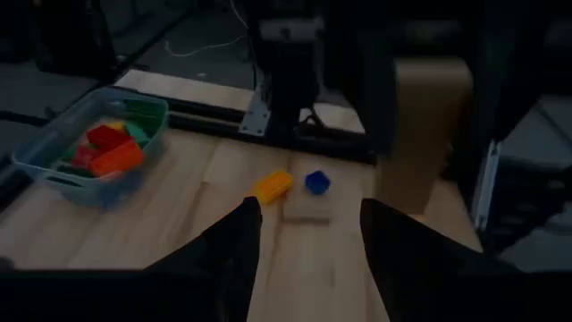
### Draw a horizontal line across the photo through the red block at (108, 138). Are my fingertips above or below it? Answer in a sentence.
The fingertips appear below the red block at (108, 138) in the photo.

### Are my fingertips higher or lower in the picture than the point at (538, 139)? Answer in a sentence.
The fingertips are lower in the picture.

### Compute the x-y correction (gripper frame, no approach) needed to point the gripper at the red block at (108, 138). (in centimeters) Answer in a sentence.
Shift 28.5cm left and 5.8cm down.

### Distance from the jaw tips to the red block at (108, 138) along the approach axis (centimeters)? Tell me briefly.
Close to 32.8cm.

